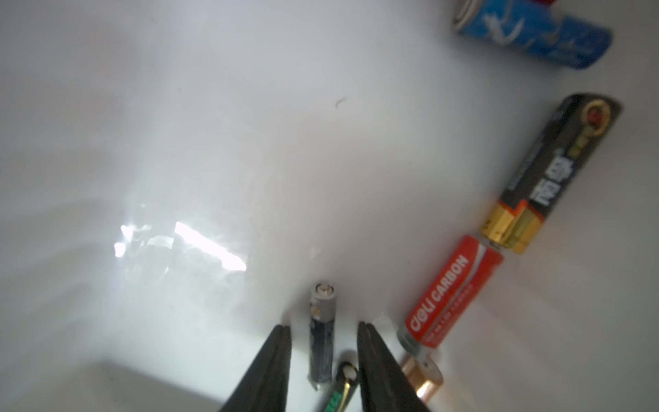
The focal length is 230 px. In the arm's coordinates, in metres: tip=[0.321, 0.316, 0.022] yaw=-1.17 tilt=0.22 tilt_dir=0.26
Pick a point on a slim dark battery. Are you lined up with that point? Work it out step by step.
Slim dark battery: at (321, 339)
Spot straight below the gripper: (326, 336)
Offset right in the image: about -0.003 m
Offset up in the image: about 0.003 m
Image right, in the arm's axes = (cos(yaw), sin(yaw)) = (cos(-1.17), sin(-1.17)) = (0.390, -0.921)
Image up, in the arm's axes = (-sin(yaw), cos(yaw)) = (0.921, 0.390)
Move = offset right * image right + offset up * image up = -0.003 * (0.390, -0.921) + 0.003 * (0.921, 0.390) = (0.002, 0.004) m
Goal = tip + move = (0.321, 0.316) + (0.002, 0.004) = (0.323, 0.320) m
Distance to move = sqrt(0.002^2 + 0.004^2) = 0.004 m
Lined up (within 0.02 m)? 0.004 < 0.02, so yes
